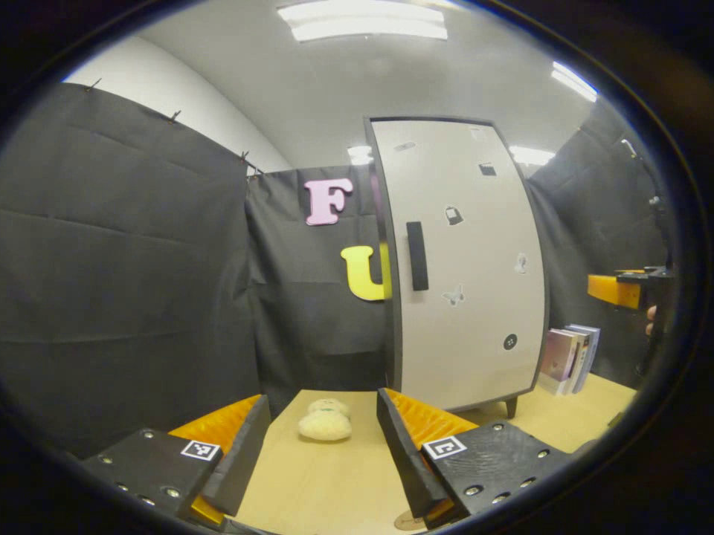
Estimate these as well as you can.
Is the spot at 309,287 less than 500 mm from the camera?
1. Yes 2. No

2. No

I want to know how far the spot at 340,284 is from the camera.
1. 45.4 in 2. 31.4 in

1. 45.4 in

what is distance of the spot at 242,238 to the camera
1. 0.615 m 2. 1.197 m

2. 1.197 m

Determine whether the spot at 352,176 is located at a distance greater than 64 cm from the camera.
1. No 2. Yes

2. Yes

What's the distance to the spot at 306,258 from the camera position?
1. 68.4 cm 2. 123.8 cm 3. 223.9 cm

2. 123.8 cm

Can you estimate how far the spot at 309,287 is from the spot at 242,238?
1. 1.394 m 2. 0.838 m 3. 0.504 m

3. 0.504 m

